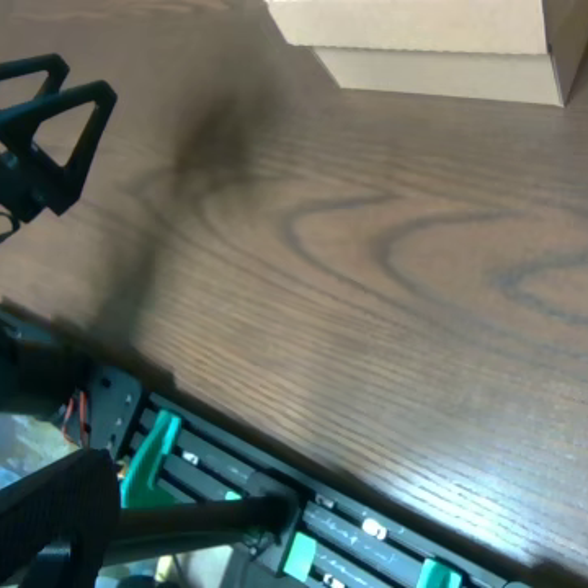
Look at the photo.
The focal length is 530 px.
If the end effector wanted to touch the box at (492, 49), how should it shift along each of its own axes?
Right by 7.8 cm, then up by 7.2 cm, then forward by 27.9 cm.

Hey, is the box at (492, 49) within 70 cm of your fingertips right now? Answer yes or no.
Yes.

